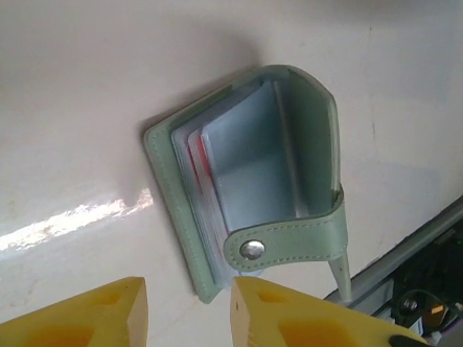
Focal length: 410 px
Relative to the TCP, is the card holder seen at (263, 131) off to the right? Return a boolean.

true

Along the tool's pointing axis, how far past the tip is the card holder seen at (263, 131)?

121 millimetres ahead.

